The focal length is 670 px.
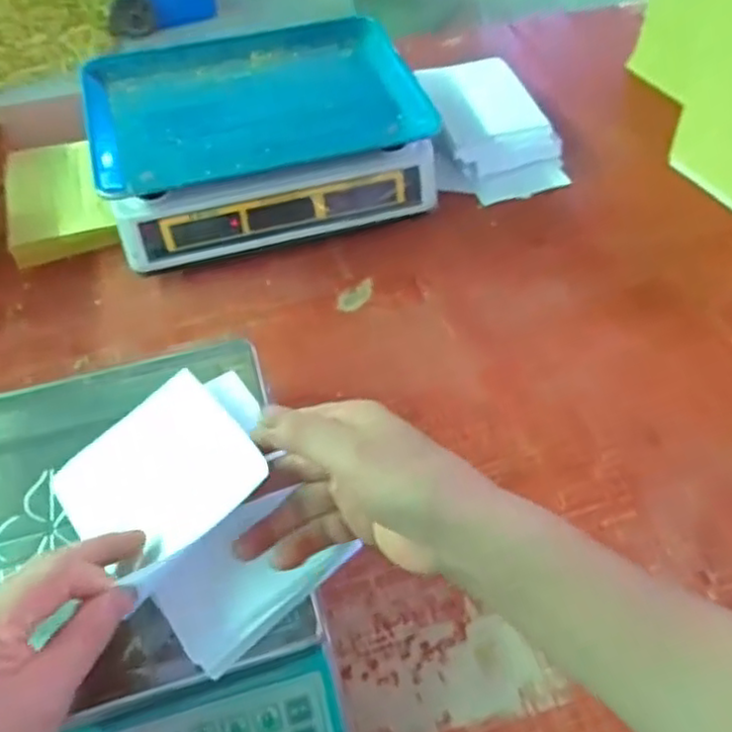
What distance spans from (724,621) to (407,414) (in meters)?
0.314

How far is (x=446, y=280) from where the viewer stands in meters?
0.661

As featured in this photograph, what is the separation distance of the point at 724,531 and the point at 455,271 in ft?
1.075

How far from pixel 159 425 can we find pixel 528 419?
1.006 feet

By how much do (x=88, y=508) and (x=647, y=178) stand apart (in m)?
0.671

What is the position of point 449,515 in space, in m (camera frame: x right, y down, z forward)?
(0.039, 0.070, 0.312)

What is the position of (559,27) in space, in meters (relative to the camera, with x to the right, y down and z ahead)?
(0.278, -0.488, 0.963)

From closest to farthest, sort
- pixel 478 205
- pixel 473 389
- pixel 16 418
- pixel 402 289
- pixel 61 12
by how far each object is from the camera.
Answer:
pixel 16 418
pixel 473 389
pixel 402 289
pixel 478 205
pixel 61 12

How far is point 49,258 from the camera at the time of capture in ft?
2.230

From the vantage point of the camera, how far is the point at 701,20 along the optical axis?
0.671 m

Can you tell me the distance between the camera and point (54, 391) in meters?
0.484

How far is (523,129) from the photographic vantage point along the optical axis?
729mm

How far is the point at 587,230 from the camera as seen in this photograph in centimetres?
68.9

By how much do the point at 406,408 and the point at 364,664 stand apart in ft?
0.685

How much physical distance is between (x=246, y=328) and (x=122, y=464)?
0.244 metres

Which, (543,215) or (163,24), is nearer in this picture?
(543,215)

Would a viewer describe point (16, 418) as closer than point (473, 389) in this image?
Yes

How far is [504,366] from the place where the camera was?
0.596 m

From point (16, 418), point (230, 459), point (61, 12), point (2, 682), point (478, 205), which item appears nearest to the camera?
point (2, 682)

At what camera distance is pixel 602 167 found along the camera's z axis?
0.771 meters

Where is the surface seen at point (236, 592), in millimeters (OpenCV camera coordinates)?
(-75, 130, 386)

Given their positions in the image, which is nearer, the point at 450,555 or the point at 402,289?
the point at 450,555

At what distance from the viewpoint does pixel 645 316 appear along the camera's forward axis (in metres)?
0.627
